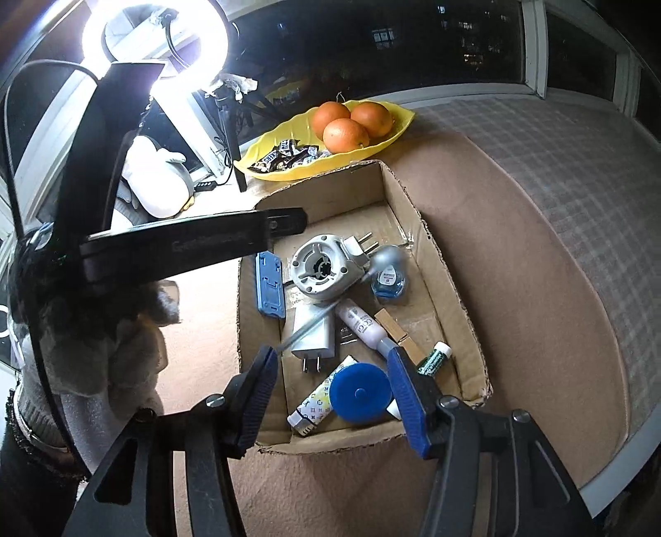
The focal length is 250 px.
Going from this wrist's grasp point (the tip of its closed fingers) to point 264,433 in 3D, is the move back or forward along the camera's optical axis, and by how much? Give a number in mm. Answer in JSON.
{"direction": "forward", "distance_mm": 39}

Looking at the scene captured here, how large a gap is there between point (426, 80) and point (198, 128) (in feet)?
1.714

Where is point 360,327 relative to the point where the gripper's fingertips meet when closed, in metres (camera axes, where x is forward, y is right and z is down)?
(0.083, 0.023, -0.002)

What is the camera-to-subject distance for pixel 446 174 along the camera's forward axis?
1.001 feet

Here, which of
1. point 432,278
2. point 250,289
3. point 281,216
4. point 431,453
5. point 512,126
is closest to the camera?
point 431,453

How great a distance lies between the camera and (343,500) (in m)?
0.165

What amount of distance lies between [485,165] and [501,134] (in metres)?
0.131

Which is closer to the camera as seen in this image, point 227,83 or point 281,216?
point 281,216

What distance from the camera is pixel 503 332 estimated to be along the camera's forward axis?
19.6 centimetres

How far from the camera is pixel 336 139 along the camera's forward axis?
330 mm

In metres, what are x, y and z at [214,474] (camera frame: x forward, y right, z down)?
(0.044, -0.028, 0.045)

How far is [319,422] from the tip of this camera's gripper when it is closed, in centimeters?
10.3

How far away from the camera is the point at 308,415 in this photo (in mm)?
196

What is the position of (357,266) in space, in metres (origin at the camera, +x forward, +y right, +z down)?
(0.230, 0.024, -0.019)

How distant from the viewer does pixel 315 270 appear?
0.789 feet

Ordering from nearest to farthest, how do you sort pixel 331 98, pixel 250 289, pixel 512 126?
pixel 250 289, pixel 512 126, pixel 331 98

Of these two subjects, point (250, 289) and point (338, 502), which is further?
point (250, 289)

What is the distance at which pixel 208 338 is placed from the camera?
0.943 feet

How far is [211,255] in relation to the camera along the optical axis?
0.284ft

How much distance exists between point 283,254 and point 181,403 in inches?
9.07

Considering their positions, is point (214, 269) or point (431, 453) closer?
point (431, 453)

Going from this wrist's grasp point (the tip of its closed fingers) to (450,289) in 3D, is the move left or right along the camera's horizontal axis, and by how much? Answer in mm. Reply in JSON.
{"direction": "right", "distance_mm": 86}

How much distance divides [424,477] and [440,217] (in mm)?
272

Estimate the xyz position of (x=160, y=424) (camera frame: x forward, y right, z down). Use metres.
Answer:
(0.062, -0.058, 0.047)

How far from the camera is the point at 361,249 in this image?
0.759 ft

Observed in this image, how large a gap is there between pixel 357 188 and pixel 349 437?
0.258 metres

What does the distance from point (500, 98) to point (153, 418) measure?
77.7 cm
